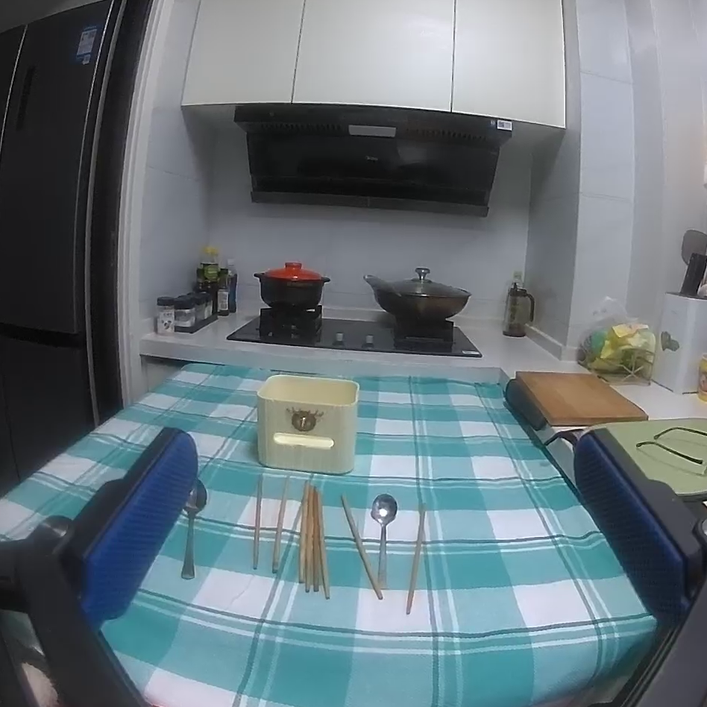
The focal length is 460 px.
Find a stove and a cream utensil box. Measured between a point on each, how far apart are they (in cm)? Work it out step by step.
Stove: pixel (302, 329), depth ≈ 144.6 cm
Cream utensil box: pixel (306, 416), depth ≈ 68.5 cm
Offset across the image ≈ 16.0 cm
Depth offset = 144.6 − 68.5 = 76.1 cm
Straight-line distance = √(offset across the image² + depth offset²) = √(16.0² + 76.1²) = 77.8 cm
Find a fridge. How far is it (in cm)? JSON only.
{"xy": [16, 362], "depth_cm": 113.7}
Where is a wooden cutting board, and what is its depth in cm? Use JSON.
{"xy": [571, 399], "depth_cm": 87.6}
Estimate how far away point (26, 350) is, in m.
1.13
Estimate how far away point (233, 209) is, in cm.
171.9
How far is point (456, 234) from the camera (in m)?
1.73
